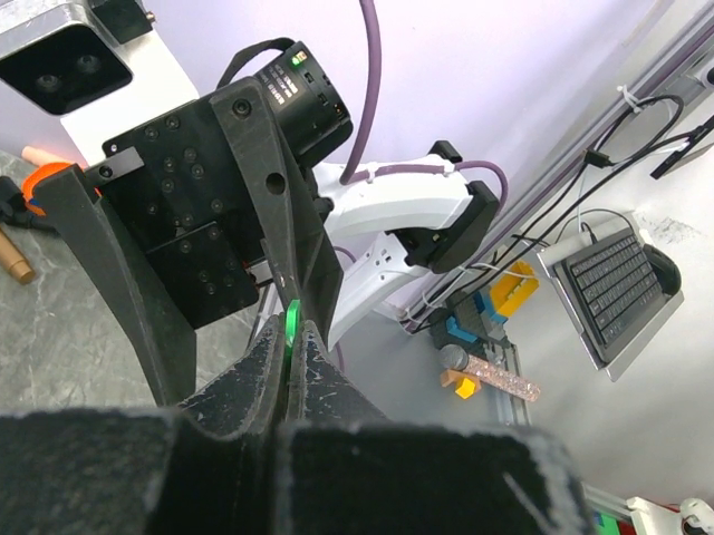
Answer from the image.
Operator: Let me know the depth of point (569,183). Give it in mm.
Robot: roughly 755 millimeters
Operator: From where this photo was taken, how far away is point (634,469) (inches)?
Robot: roughly 67.9 inches
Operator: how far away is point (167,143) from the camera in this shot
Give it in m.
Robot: roughly 0.200 meters
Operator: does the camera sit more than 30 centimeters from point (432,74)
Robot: yes
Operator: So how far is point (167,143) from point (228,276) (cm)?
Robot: roughly 6.7 centimeters
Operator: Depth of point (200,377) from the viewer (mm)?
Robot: roughly 693 millimeters
